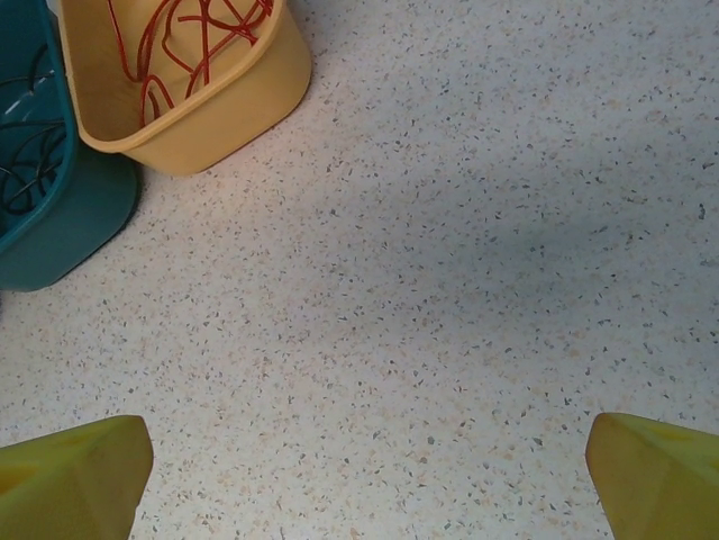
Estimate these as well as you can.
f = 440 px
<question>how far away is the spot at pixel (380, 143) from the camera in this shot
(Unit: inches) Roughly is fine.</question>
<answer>11 in</answer>
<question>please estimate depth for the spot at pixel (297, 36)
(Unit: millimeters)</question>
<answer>277 mm</answer>
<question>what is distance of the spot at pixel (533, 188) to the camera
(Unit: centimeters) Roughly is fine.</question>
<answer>24 cm</answer>
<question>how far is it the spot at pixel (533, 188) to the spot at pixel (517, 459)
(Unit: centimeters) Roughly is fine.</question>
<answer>14 cm</answer>
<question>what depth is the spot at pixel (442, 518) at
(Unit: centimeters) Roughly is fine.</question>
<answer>21 cm</answer>
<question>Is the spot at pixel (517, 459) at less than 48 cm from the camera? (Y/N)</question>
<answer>Y</answer>
